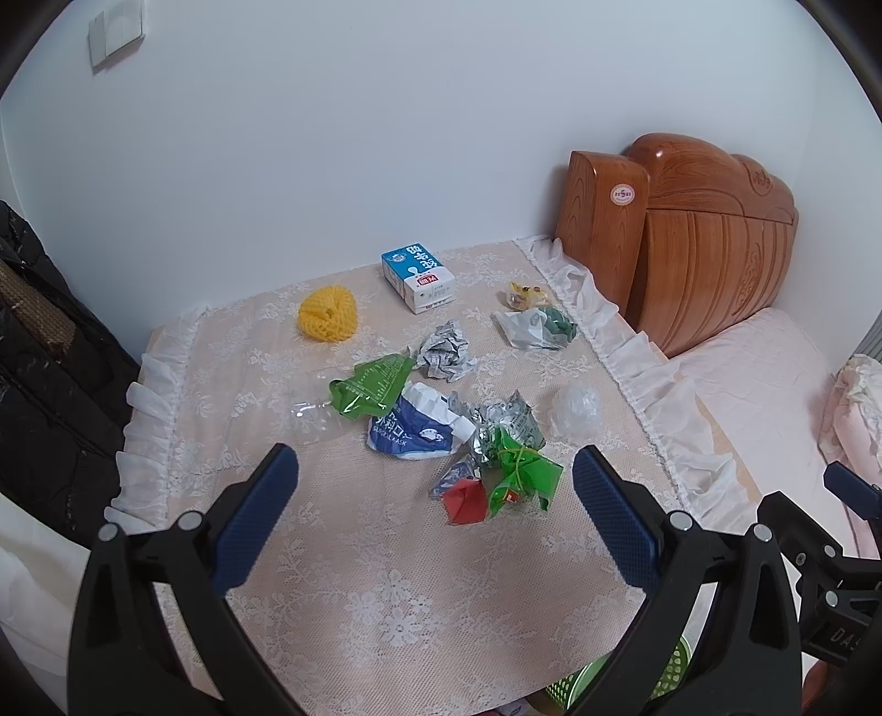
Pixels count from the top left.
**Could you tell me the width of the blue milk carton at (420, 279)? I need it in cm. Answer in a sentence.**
The span of the blue milk carton at (420, 279) from edge to edge is 7.2 cm.

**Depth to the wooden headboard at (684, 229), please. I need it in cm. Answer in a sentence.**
From the viewpoint of this photo, the wooden headboard at (684, 229) is 51.4 cm away.

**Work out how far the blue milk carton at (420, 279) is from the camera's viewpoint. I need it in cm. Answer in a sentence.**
The range from the camera to the blue milk carton at (420, 279) is 43.6 cm.

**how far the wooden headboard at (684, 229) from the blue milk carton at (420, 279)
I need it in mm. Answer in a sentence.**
The distance of the wooden headboard at (684, 229) from the blue milk carton at (420, 279) is about 550 mm.

